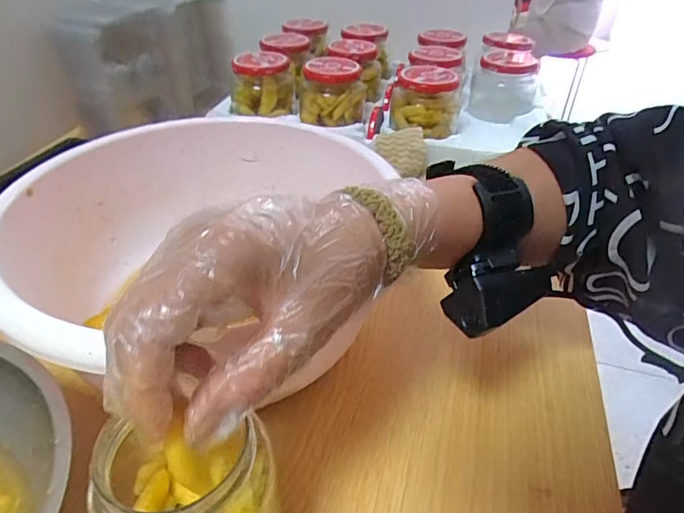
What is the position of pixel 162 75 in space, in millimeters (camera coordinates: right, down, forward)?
(-257, -261, 679)

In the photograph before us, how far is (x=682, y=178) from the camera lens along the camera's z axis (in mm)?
261

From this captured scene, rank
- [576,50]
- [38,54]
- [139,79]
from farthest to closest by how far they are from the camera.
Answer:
[576,50]
[139,79]
[38,54]

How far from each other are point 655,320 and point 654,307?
0.011 m

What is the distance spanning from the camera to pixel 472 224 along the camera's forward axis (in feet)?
0.841

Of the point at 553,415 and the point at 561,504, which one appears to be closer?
the point at 561,504

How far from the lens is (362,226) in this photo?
0.218 metres

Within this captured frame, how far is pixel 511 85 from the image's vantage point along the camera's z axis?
63.1cm

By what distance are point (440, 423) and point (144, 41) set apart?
60.8 cm

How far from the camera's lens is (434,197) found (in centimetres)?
24.8

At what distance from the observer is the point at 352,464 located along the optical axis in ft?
1.061

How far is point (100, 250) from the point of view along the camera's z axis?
0.440m

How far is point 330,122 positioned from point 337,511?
0.430 meters

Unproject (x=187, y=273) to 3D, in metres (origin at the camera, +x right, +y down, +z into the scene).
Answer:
(-0.056, 0.006, 0.170)

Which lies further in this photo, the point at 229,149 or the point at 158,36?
the point at 158,36

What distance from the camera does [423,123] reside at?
0.551 meters

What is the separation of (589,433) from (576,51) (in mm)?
2492

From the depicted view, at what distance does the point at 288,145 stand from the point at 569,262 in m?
0.279

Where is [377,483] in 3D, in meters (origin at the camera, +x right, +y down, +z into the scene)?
(0.024, 0.150, 0.313)

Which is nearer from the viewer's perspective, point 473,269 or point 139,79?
point 473,269

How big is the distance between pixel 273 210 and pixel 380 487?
212 mm

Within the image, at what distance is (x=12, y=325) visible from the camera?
0.255 meters

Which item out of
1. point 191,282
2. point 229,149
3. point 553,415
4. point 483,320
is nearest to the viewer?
point 191,282
